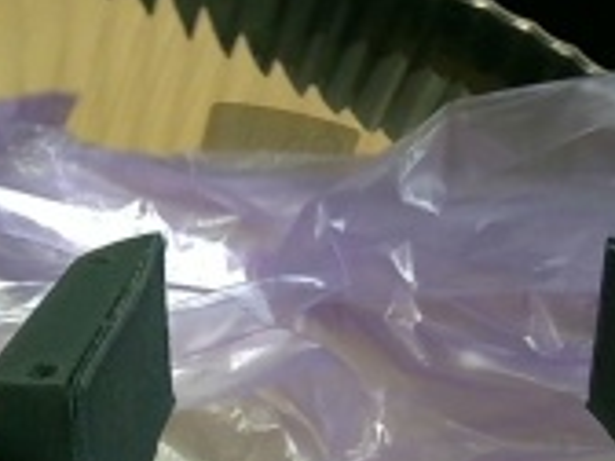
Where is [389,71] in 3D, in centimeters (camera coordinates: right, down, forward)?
(2.4, -4.6, 23.3)

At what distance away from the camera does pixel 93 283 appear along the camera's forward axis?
8.5cm

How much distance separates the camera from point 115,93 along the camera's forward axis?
21.3cm

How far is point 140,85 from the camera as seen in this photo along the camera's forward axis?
21.7cm

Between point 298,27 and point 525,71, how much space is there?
6.4cm

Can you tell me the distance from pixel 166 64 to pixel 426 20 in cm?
7.3

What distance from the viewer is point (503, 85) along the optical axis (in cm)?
22.2

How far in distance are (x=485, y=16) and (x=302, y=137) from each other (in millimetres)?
64

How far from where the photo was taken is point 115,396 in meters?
0.077

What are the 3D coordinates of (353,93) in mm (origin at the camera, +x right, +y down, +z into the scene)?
(14, -41, 238)

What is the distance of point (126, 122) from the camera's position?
221mm

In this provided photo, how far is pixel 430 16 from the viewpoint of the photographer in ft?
0.731

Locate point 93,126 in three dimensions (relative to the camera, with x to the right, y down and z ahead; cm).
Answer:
(-5.7, -2.8, 21.3)

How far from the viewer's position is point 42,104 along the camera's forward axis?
0.195m

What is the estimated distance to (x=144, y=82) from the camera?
217 millimetres
